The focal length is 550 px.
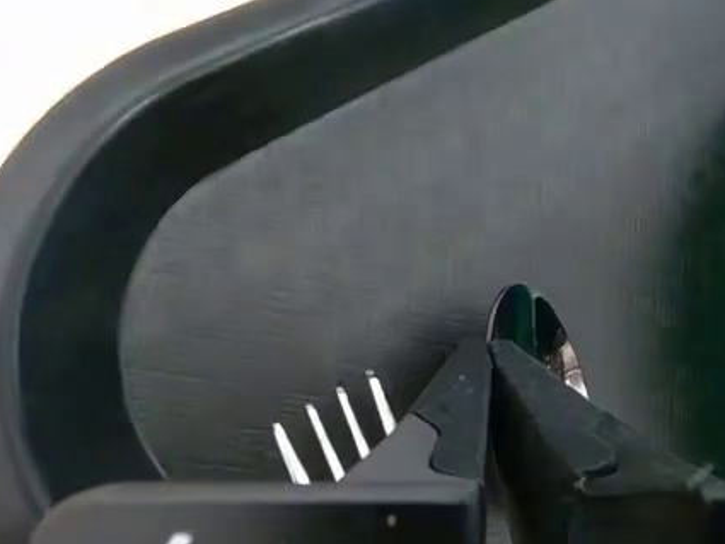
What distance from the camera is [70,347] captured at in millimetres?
107

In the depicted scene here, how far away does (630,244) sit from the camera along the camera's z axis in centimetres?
15.5

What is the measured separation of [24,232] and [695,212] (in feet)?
0.57

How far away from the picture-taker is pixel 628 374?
0.486ft

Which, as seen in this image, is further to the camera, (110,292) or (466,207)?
(466,207)

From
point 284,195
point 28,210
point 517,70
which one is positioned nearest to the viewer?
point 28,210

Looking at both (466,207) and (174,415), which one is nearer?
(174,415)

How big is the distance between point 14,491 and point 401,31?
0.12 metres

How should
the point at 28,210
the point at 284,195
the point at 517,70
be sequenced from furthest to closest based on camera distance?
the point at 517,70
the point at 284,195
the point at 28,210

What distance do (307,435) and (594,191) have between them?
10.5 centimetres

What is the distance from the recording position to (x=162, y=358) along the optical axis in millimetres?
119

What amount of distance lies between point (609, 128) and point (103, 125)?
13.5cm

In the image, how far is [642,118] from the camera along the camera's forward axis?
0.541 ft

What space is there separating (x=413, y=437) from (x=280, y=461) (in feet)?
0.21

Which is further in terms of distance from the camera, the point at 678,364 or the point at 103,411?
the point at 678,364

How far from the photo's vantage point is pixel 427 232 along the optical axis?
0.14 m

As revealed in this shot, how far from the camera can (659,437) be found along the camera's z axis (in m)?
0.15

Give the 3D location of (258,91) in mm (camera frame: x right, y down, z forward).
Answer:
(-22, -38, 121)

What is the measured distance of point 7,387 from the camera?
9.6 cm

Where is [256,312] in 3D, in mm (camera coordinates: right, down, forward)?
(-23, 9, 126)

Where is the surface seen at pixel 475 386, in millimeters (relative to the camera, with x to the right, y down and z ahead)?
(17, 17, 80)

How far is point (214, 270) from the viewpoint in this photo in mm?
125

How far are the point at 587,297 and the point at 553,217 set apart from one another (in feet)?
0.08
